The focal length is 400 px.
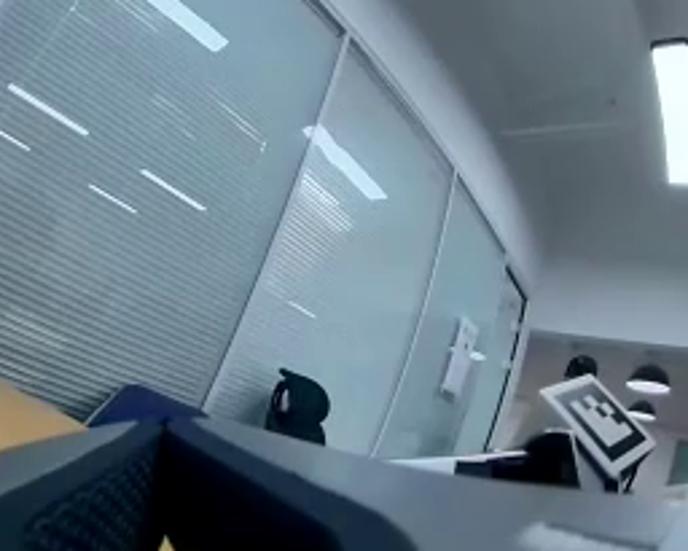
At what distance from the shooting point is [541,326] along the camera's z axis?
12.555ft

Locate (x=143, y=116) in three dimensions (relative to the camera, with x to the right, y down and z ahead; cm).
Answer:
(-52.4, -44.2, 96.2)

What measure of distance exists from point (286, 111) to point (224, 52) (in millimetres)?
311

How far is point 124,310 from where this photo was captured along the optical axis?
0.982 metres

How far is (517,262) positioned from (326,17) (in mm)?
2591

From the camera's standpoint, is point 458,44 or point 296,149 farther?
point 458,44

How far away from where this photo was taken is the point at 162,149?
1.019 meters

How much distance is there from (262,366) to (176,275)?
471 mm

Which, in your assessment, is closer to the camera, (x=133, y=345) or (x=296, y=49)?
(x=133, y=345)

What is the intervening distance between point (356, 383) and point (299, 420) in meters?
0.564

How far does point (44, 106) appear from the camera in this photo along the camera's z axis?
745mm

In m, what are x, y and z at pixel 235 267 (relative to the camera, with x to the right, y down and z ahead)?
(-0.335, -0.022, 1.261)

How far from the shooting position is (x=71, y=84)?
2.592 ft

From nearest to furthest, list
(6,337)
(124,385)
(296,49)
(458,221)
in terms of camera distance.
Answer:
(6,337)
(124,385)
(296,49)
(458,221)

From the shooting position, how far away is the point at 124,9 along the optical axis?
2.871ft

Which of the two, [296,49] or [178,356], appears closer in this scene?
[178,356]

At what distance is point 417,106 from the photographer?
81.52 inches

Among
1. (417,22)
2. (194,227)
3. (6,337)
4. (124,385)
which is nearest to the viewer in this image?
(6,337)

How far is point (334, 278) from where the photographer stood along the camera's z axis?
1.644m

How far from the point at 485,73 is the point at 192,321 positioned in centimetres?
270.2

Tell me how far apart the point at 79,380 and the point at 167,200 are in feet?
1.852

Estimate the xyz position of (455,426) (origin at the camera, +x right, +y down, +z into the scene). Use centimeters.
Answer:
(76.7, 97.9, 282.1)

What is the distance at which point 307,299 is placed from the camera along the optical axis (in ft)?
5.027
